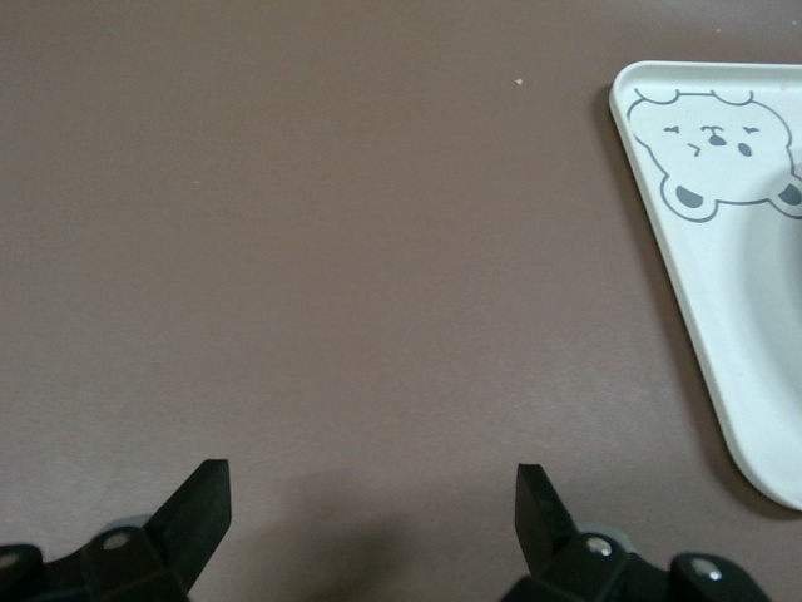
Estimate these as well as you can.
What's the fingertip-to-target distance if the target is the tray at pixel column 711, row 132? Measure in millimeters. Approx. 303 mm.
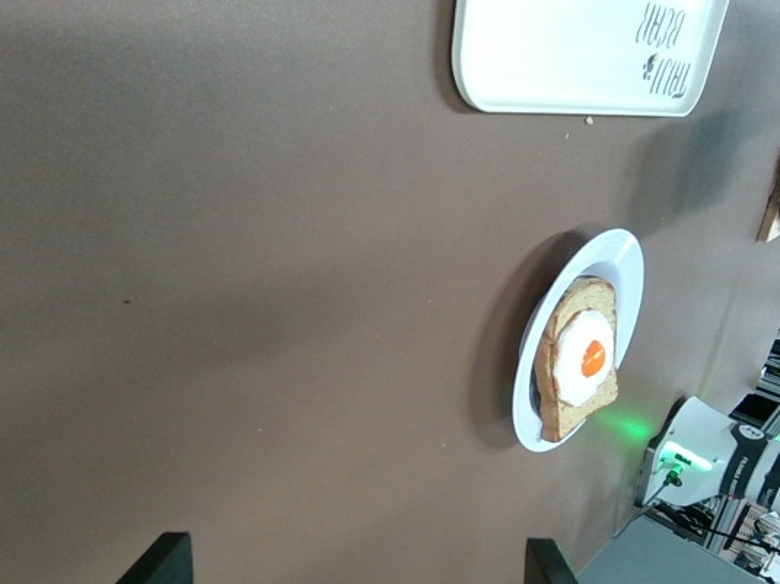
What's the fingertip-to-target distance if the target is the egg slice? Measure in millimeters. Approx. 401 mm.
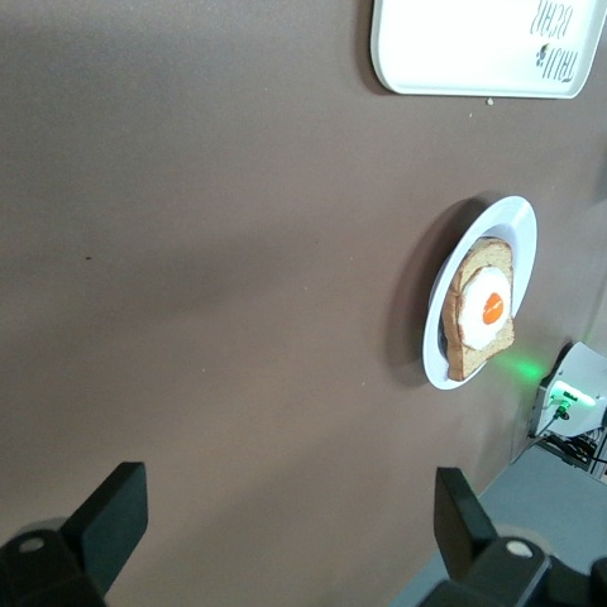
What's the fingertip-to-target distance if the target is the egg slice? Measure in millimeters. Approx. 401 mm.
